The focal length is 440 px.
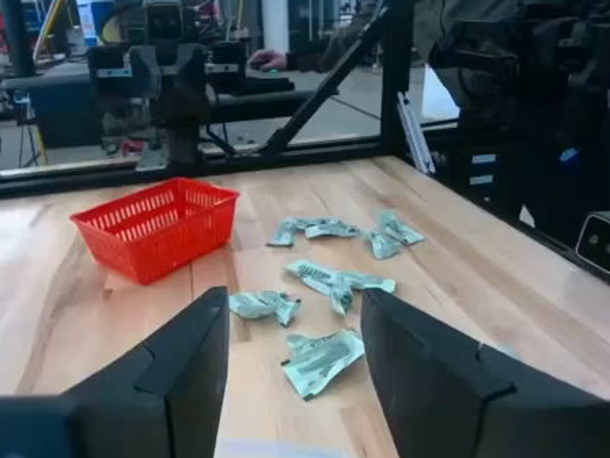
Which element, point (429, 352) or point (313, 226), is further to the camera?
point (313, 226)

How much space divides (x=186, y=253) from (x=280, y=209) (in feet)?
0.550

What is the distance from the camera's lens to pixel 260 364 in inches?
13.95

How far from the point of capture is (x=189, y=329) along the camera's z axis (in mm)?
78

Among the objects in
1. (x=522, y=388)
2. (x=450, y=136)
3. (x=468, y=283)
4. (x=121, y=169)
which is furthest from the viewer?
(x=450, y=136)

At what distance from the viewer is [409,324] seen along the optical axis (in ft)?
0.283

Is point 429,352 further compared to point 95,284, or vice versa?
point 95,284

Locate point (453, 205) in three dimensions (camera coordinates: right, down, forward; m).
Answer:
(0.197, -0.031, 0.619)

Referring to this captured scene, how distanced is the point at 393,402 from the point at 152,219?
538 millimetres

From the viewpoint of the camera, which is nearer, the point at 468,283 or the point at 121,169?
the point at 468,283

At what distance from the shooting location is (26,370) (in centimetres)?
35.3

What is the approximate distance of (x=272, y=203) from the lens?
0.634m

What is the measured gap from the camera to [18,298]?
44.1cm

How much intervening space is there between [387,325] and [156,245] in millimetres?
407

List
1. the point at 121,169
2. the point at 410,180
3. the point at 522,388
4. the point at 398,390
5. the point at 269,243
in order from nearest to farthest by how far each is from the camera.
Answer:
the point at 522,388 < the point at 398,390 < the point at 269,243 < the point at 410,180 < the point at 121,169

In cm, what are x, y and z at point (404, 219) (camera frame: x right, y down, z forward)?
(12.6, -1.2, 58.5)

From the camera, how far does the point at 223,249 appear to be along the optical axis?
52.7 cm

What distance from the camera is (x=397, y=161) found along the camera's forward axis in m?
0.770

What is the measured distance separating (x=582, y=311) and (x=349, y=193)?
32.4cm

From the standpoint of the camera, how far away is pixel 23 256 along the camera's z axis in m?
0.513

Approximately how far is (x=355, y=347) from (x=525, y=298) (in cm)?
18.4

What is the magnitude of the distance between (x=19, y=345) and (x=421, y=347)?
1.385 feet

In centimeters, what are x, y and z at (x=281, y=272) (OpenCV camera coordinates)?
(-2.7, 4.8, 48.4)
